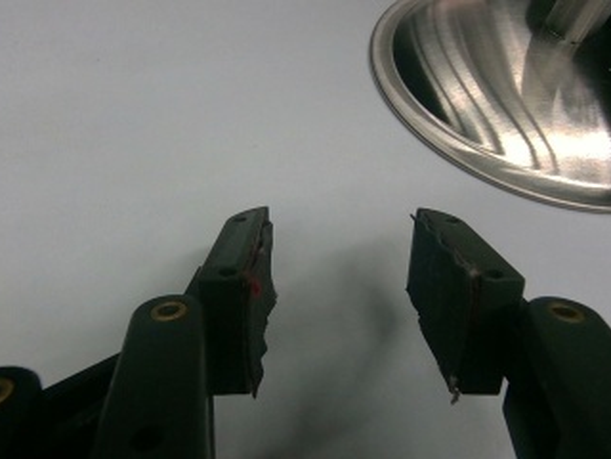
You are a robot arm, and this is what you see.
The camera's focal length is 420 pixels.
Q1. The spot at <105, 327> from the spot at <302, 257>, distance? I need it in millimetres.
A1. 57 mm

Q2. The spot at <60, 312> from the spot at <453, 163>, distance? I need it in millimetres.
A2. 131 mm

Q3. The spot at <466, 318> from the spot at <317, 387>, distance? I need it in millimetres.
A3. 48 mm

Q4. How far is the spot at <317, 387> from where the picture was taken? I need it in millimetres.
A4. 104 mm

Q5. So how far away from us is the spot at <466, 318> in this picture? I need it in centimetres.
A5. 7.0 cm

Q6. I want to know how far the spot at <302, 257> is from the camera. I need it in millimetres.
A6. 124 mm

